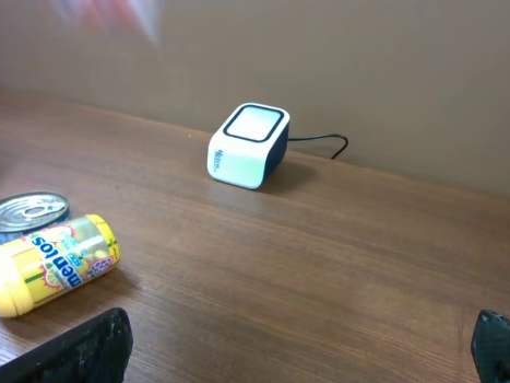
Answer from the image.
1. If I add a logo on one half, which half keeps it off the pale yellow container at pixel (35, 267), left or right?
right
2. From the camera's view, which way should the gripper move to get away from the can at pixel (25, 212): left or right?
right
